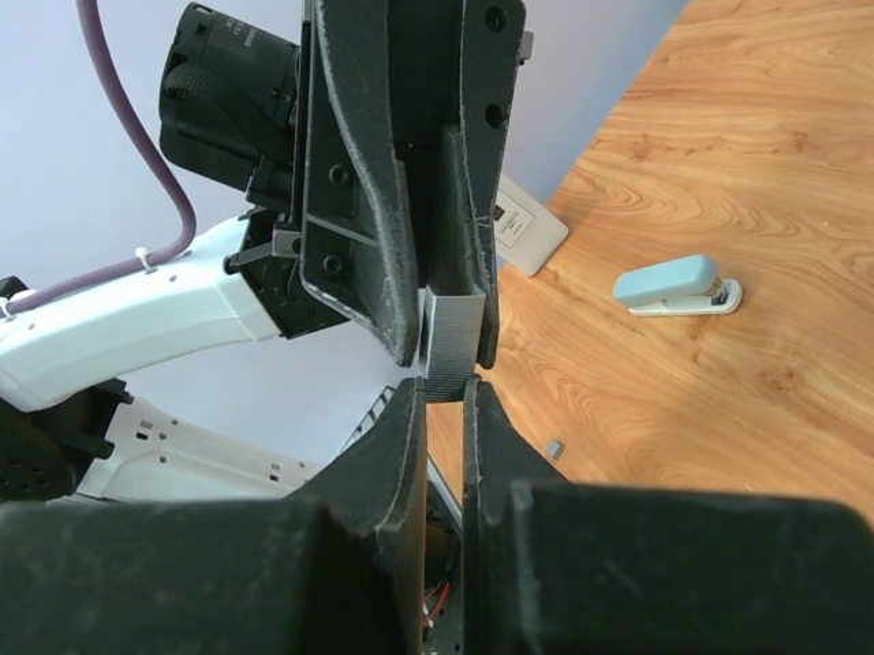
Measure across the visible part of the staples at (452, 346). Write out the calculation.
Real size: about 1.3 cm
Endpoints: (423, 343), (477, 349)
Size in the image = sqrt((477 - 423)^2 + (349 - 343)^2) = 54 px
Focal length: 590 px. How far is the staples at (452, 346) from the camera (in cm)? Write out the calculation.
Depth = focal length * real size / size in the image = 590 * 1.3 / 54 = 14.2 cm
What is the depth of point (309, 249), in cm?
19.5
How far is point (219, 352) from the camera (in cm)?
75.4
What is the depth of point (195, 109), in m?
0.250
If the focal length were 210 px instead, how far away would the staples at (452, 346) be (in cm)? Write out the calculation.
Depth = focal length * real size / size in the image = 210 * 1.3 / 54 = 5.1 cm
